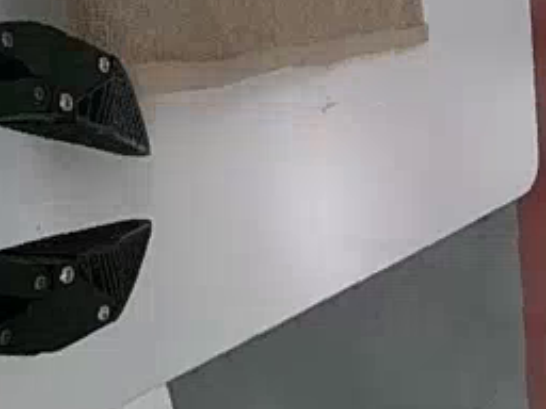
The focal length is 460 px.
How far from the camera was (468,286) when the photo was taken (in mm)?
1894

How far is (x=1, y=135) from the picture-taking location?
22.0 cm

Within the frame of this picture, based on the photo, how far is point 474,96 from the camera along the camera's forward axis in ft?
1.413

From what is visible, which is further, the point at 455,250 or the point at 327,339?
the point at 455,250

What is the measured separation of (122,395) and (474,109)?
380mm

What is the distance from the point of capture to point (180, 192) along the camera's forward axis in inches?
10.69

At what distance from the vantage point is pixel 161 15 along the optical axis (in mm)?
254

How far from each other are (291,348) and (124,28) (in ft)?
4.031

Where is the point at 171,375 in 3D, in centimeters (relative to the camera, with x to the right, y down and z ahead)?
(-5.8, 10.0, 27.9)

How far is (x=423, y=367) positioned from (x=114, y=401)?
170.3 cm

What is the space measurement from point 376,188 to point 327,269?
0.253 ft

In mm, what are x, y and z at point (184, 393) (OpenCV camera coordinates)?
(-217, 468, 1185)

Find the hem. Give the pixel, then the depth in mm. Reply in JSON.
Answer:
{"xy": [276, 62], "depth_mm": 294}

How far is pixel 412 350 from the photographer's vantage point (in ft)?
5.553

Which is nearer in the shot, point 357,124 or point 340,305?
point 357,124

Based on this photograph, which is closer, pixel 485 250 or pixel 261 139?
pixel 261 139

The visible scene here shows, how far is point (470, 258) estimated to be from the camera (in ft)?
6.189

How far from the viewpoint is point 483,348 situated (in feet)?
6.610
